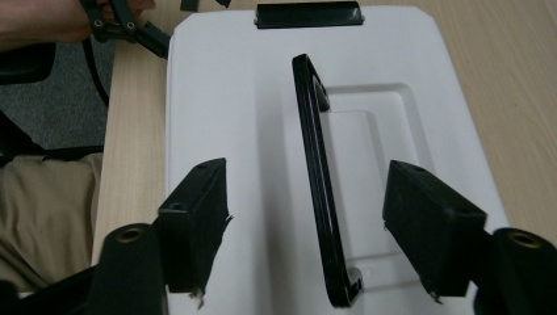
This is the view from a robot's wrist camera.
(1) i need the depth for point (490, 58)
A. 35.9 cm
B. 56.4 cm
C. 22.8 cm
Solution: A
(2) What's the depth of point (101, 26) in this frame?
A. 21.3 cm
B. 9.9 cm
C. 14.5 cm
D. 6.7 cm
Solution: A
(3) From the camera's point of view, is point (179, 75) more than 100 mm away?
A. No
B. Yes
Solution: B
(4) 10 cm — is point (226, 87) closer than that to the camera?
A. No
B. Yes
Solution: A
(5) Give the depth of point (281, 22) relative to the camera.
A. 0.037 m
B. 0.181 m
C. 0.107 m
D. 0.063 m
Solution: B
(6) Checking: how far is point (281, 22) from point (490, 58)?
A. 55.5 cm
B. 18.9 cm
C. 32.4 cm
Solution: C
